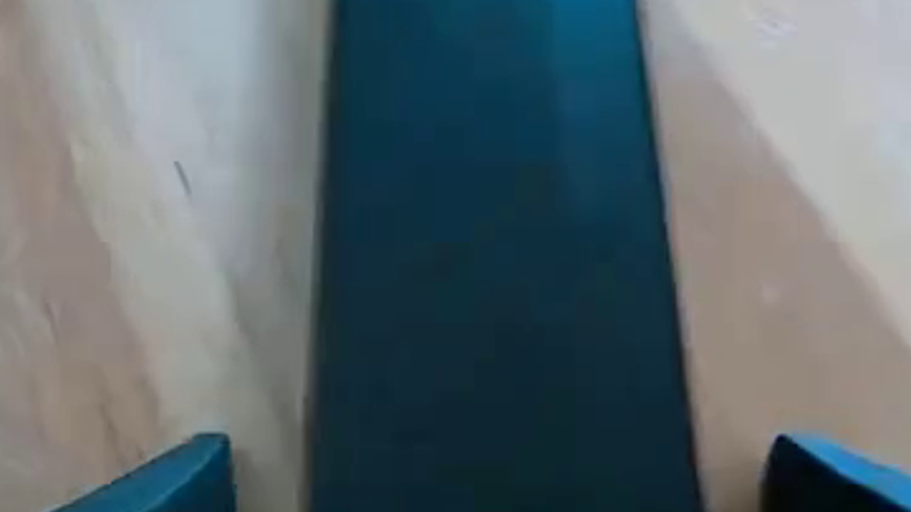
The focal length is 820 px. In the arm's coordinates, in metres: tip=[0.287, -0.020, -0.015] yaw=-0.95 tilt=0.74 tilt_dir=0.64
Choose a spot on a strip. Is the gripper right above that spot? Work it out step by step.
Strip: at (495, 334)
Where the gripper would land: (516, 475)
Gap right in the picture: about -0.003 m
Gap up in the picture: about 0.018 m
Picture right, in the arm's axes = (cos(yaw), sin(yaw)) = (cos(-0.95), sin(-0.95)) = (0.582, -0.813)
Picture up, in the arm's axes = (-sin(yaw), cos(yaw)) = (0.813, 0.582)
Move = gap right * picture right + gap up * picture up = -0.003 * (0.582, -0.813) + 0.018 * (0.813, 0.582) = (0.013, 0.013) m
Target = tip + move = (0.287, -0.020) + (0.013, 0.013) = (0.300, -0.007) m
Length of the move = sqrt(0.013^2 + 0.013^2) = 0.018 m
Lined up (within 0.02 m)? 0.018 < 0.02, so yes
